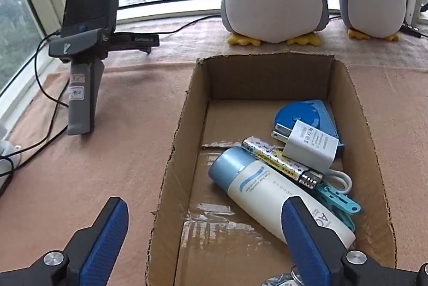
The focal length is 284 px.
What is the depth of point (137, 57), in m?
0.48
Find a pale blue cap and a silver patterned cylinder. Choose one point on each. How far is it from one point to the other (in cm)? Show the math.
Pale blue cap: at (232, 167), depth: about 25.7 cm
Silver patterned cylinder: at (280, 161), depth: about 25.2 cm
Gap across the image: about 4.5 cm
Depth gap = 25.7 - 25.2 = 0.5 cm
Straight-line distance = sqrt(gap across the image^2 + depth gap^2) = sqrt(4.5^2 + 0.5^2) = 4.5 cm
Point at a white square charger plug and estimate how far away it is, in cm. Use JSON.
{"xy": [311, 143], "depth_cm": 24.4}
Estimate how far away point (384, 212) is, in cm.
17.1
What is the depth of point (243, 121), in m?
0.33
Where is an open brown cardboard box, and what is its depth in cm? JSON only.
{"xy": [172, 170], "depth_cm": 23.7}
